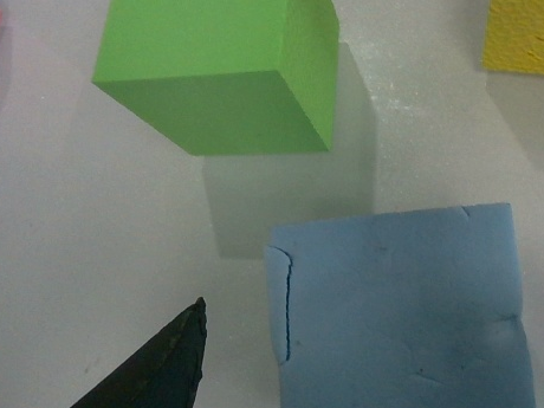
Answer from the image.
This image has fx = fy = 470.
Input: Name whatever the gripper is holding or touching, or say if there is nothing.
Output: Nothing that can be seen
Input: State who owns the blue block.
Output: Can't tell from the photo
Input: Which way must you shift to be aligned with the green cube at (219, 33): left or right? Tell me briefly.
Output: Left, as far as I can tell.
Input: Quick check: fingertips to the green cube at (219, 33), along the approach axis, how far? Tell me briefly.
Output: Around 71 mm to go.
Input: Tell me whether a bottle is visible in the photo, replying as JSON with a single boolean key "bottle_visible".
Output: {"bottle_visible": false}
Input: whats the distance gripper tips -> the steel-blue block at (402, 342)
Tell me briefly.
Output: 11 mm in a straight line.
